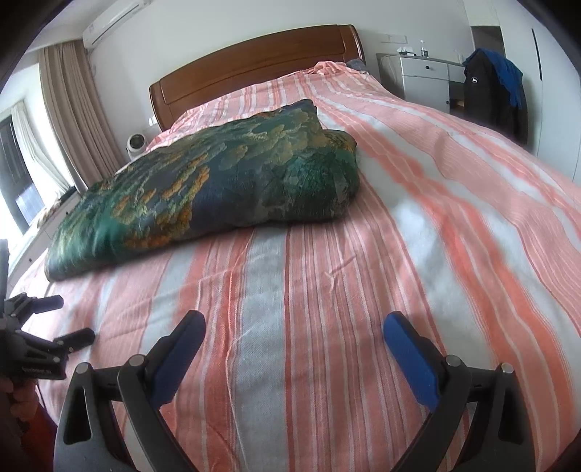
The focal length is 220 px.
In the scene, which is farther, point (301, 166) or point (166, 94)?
point (166, 94)

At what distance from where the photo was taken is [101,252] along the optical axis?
188 millimetres

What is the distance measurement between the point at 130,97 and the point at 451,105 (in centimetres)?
297.7

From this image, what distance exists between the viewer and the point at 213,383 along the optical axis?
0.323 feet

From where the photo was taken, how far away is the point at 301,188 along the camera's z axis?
0.161m

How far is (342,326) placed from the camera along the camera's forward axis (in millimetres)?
110

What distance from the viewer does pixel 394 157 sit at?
0.818 ft

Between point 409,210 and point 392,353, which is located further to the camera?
point 409,210

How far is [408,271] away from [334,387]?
79 mm

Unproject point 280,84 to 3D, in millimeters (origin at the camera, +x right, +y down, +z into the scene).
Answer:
(-75, -1141, 1236)

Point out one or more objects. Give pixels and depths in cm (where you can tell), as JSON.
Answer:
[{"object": "wooden headboard", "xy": [254, 69], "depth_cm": 129.6}, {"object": "dark jacket", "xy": [494, 94]}, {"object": "bedspread", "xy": [436, 225], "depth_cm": 14.0}]

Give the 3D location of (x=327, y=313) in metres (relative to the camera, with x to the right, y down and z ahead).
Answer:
(0.019, 0.035, 0.117)

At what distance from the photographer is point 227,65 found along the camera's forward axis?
1.267 metres

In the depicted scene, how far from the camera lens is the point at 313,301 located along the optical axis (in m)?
0.124

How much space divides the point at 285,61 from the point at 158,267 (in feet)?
5.940

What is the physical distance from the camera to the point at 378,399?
0.256 ft

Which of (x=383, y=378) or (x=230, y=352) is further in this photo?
(x=230, y=352)

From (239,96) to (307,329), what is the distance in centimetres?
163.9
